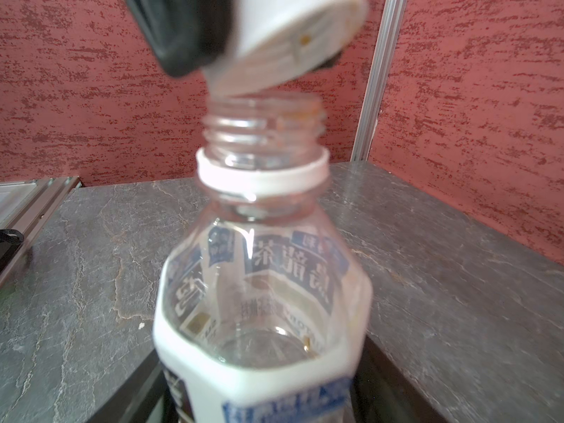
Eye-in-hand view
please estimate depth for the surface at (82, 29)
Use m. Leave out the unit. 0.373
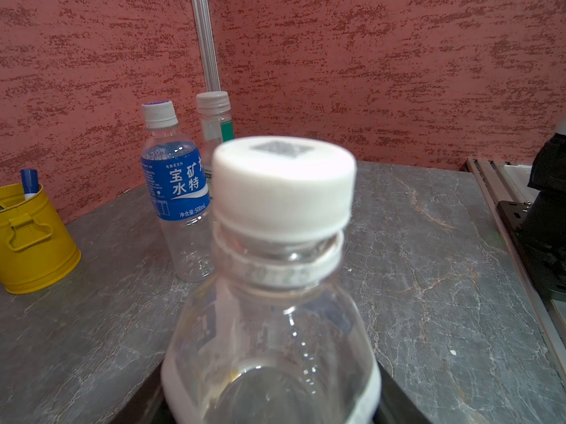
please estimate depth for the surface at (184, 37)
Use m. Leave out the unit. 0.659
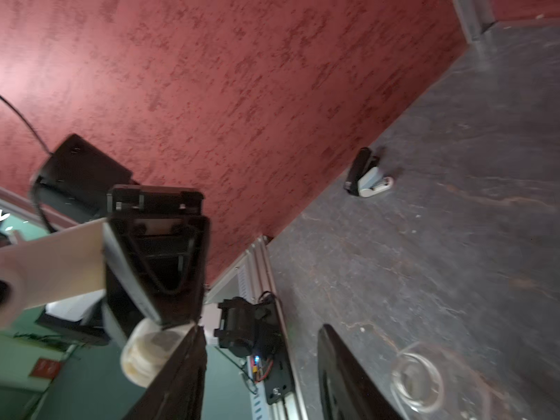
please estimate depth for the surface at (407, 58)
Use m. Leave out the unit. 0.593
